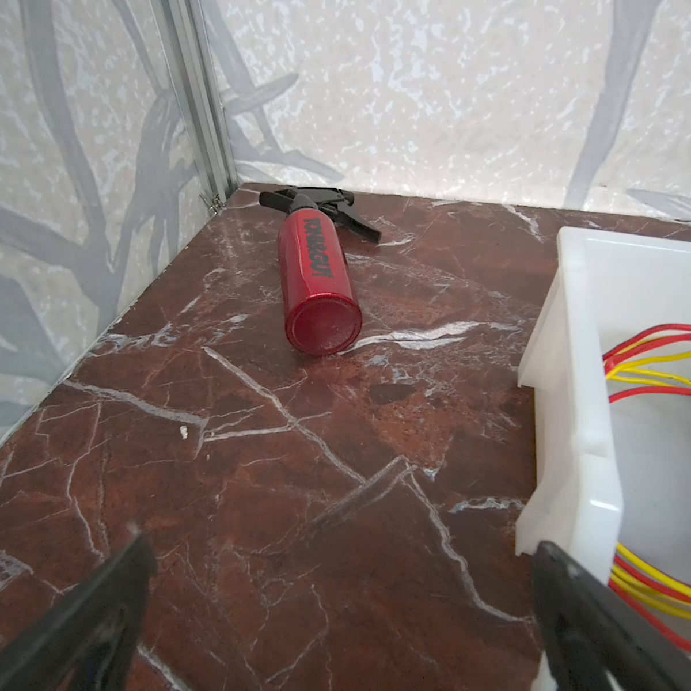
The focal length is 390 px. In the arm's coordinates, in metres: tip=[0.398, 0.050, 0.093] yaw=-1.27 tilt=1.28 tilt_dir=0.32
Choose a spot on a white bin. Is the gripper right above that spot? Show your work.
White bin: at (642, 466)
Where the gripper would land: (346, 650)
Gap right in the image ≈ 0.145 m
Gap up in the image ≈ 0.064 m
Image right, in the arm's axes = (cos(yaw), sin(yaw)) = (cos(-1.27), sin(-1.27)) = (0.296, -0.955)
Image up, in the arm's axes = (-sin(yaw), cos(yaw)) = (0.955, 0.296)
Move = gap right * image right + gap up * image up = 0.145 * (0.296, -0.955) + 0.064 * (0.955, 0.296) = (0.104, -0.120) m
Target = tip + move = (0.398, 0.050) + (0.104, -0.120) = (0.502, -0.070) m
Length of the move = sqrt(0.104^2 + (-0.120)^2) = 0.159 m
Lined up (within 0.02 m)? 0.159 >= 0.02, so no
